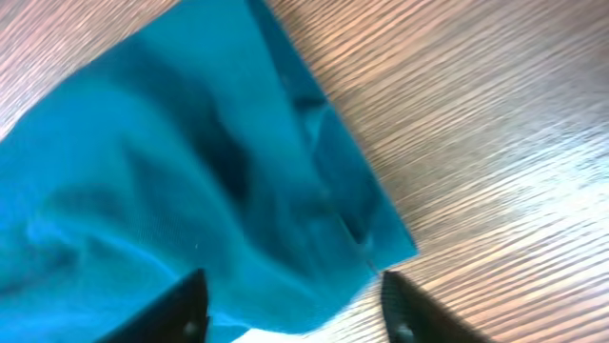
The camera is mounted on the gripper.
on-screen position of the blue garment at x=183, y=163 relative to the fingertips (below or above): above
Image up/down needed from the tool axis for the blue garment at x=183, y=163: up
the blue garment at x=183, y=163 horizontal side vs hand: left
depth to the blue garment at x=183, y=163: 6 in
